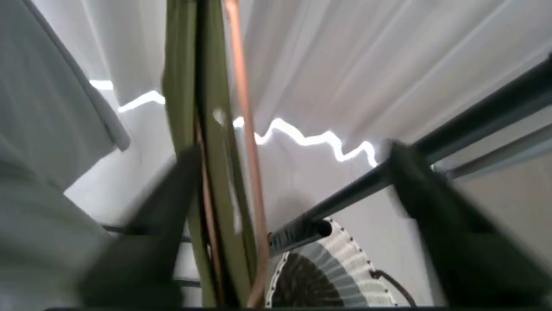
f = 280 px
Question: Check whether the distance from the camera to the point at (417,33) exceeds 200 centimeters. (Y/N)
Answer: N

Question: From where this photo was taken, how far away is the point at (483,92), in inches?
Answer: 39.5 inches from the camera.

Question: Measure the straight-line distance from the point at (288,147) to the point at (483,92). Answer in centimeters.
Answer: Roughly 81.9 centimeters in a straight line.

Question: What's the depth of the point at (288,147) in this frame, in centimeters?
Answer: Somewhere near 137.9 centimeters.

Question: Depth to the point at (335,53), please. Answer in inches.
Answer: Maybe 35.0 inches.

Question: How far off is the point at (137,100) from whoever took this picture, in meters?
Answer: Looks like 1.192 meters.

